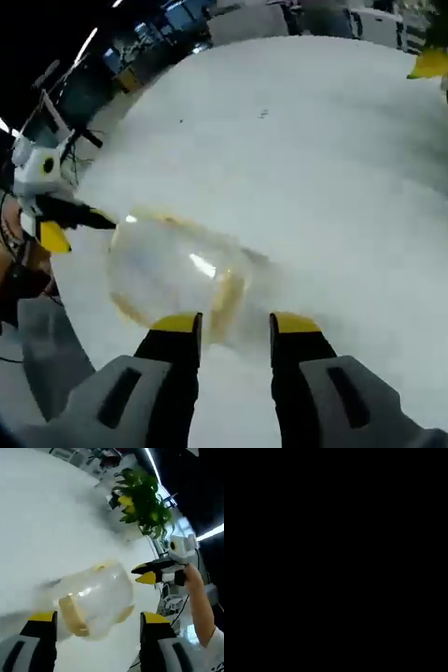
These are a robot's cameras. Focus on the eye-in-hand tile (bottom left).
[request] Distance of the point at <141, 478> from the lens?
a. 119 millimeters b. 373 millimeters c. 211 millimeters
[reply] b. 373 millimeters
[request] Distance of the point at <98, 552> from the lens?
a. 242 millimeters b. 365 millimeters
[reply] b. 365 millimeters
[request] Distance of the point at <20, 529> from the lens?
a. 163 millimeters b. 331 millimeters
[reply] a. 163 millimeters
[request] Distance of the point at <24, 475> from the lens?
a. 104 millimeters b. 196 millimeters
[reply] b. 196 millimeters
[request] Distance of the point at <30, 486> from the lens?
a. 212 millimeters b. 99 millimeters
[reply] a. 212 millimeters
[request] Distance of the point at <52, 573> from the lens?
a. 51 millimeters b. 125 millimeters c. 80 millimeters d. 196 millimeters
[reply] d. 196 millimeters
